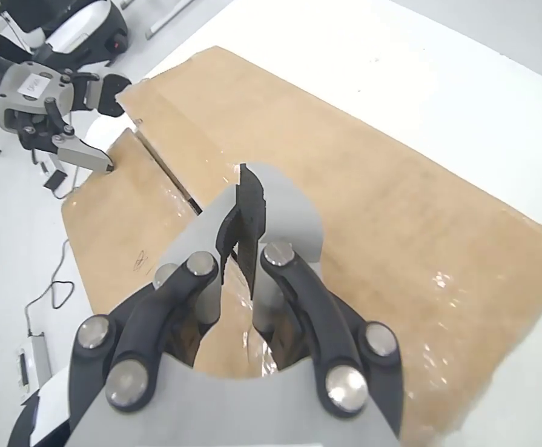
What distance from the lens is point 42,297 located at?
1.324m

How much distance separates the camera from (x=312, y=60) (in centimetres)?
43.2

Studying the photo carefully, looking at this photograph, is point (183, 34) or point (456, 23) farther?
point (183, 34)

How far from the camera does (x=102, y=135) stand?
0.572m

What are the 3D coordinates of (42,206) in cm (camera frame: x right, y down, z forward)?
(-133.5, -8.9, 154.9)

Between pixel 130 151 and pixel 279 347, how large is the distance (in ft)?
0.809

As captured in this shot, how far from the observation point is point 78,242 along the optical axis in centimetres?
24.6

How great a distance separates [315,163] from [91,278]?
193 mm

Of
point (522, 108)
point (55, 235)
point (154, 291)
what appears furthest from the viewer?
point (55, 235)

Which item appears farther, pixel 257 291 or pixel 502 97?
pixel 502 97

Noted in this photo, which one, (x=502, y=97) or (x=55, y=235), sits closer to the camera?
(x=502, y=97)

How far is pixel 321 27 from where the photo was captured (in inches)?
17.51

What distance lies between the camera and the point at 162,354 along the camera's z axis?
0.218 feet

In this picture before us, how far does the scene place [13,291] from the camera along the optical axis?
1409mm

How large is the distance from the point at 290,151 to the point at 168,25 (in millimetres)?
2110

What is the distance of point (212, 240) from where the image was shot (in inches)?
3.84

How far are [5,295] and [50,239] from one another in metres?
0.385

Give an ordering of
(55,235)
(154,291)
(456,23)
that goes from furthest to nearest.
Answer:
(55,235), (456,23), (154,291)

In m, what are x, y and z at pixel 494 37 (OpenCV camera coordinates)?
(0.807, -0.659, 0.970)

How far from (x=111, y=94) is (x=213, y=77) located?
0.156m

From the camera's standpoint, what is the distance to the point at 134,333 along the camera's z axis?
0.218 ft

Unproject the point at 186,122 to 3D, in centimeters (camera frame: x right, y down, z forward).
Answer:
(-6.8, -8.0, 21.8)

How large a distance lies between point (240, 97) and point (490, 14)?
1331 millimetres
